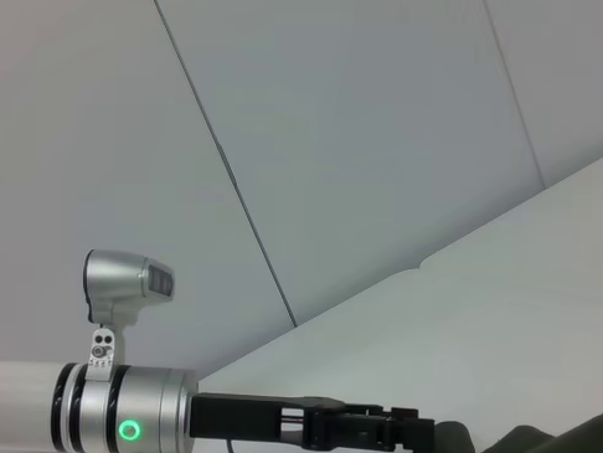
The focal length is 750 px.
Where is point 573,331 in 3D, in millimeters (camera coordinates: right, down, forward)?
(213, 83, 596)

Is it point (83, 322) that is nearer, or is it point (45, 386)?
point (45, 386)

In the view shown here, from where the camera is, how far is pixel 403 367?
25.96 inches

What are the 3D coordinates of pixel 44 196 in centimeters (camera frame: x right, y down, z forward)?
(-27.7, -3.2, 80.6)

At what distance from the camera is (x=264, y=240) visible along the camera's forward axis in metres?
0.90

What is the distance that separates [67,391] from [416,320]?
392 mm

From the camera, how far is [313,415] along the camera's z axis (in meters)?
0.46

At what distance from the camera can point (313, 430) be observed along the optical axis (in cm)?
46.4

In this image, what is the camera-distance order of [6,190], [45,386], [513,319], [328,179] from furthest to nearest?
[328,179], [6,190], [513,319], [45,386]

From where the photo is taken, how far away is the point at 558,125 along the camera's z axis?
3.365ft

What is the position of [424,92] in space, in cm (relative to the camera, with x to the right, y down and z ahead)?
(15.4, -16.7, 95.0)

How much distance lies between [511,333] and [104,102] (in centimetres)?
48.3

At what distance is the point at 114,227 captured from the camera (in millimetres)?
838

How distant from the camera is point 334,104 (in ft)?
2.99

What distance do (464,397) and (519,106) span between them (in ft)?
1.78

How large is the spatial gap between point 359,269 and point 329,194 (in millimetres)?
106

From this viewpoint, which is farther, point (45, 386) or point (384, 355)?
point (384, 355)

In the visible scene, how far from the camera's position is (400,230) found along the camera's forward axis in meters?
0.96

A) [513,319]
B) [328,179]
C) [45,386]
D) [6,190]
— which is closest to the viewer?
[45,386]

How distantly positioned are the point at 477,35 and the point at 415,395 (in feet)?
1.76

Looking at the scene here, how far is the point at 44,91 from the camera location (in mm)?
791

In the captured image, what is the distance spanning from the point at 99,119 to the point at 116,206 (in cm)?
9.6
